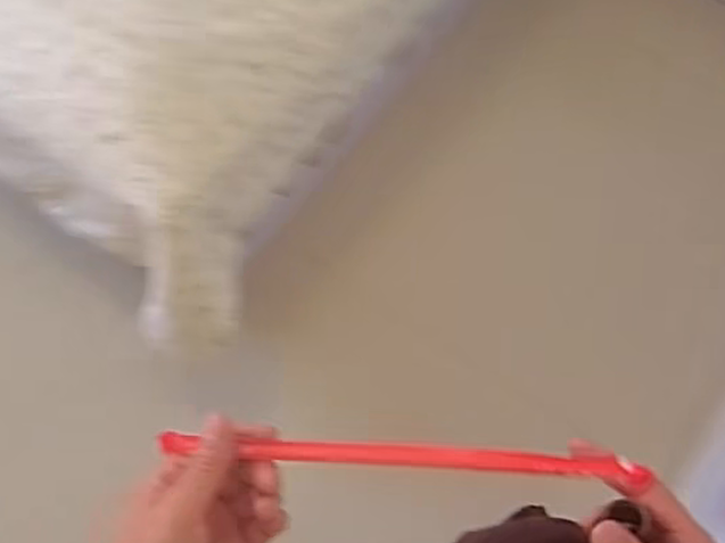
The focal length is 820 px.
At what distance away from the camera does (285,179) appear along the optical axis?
1347 millimetres

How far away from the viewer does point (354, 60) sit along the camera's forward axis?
1383mm

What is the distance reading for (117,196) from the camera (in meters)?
1.175

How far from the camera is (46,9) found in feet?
3.963

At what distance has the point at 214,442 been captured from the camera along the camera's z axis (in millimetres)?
420

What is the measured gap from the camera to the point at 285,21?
4.117ft

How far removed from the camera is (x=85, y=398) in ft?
7.040

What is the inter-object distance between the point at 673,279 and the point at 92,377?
143.8cm

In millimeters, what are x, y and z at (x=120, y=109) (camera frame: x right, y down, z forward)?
(-341, -224, 1172)

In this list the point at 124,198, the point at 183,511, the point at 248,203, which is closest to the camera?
the point at 183,511

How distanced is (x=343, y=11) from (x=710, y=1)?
3.350 feet

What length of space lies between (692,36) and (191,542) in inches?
74.23

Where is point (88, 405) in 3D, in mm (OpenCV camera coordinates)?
(-727, 356, 2139)

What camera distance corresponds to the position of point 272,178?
4.328ft

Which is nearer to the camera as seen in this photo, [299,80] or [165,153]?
[165,153]

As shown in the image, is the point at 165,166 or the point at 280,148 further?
the point at 280,148

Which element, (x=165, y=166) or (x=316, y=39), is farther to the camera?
(x=316, y=39)

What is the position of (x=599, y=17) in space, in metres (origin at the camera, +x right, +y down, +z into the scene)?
(0.562, -0.599, 2.034)

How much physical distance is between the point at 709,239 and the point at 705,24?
0.513 metres

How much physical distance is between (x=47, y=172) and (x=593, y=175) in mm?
1256

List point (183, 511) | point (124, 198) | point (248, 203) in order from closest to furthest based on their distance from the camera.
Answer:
1. point (183, 511)
2. point (124, 198)
3. point (248, 203)

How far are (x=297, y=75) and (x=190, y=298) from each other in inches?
15.25

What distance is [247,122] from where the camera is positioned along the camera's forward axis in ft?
4.096
